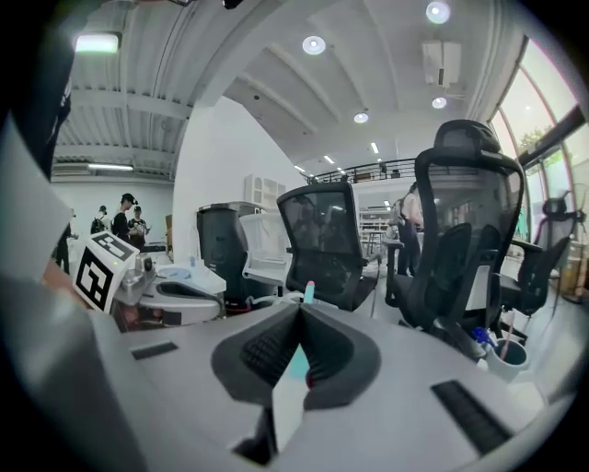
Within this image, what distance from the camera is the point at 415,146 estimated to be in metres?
3.746

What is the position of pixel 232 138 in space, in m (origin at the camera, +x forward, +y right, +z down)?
(2.204, -1.301, -1.845)

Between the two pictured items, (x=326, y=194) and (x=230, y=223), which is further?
(x=230, y=223)

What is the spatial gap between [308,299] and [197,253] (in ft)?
5.025

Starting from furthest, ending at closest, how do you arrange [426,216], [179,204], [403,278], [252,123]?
[252,123]
[179,204]
[403,278]
[426,216]

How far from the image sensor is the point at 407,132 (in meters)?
3.666

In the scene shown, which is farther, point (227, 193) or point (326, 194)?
point (227, 193)

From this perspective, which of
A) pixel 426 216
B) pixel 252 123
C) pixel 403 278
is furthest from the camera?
pixel 252 123

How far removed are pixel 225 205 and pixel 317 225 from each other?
2.984ft

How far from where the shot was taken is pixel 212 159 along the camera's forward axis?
195.7cm

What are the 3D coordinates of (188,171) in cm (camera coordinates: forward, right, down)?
(116.4, -118.6, -67.8)

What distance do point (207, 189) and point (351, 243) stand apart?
7.660ft

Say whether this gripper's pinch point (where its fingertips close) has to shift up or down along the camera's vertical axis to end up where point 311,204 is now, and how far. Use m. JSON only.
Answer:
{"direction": "up", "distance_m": 0.199}

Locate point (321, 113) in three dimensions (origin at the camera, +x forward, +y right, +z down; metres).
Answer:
(4.204, 0.792, -4.519)

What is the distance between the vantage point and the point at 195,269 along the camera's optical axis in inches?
36.72

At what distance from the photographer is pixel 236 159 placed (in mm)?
2348

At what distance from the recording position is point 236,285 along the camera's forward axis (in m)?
1.187

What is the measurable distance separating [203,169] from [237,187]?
114.4 cm

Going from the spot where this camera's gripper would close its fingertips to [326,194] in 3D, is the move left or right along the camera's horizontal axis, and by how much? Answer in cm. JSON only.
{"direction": "right", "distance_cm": 11.6}

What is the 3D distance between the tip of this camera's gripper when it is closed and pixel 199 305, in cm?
12.3

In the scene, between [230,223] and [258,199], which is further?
[258,199]

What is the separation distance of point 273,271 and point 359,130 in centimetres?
610.7

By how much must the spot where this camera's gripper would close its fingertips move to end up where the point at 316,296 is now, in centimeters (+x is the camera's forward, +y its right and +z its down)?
(60.6, 9.2, 27.7)

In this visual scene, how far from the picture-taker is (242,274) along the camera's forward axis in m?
1.146

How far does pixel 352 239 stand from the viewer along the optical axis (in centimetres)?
59.2

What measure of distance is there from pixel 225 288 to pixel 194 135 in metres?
1.661

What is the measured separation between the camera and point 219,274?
3.814 feet
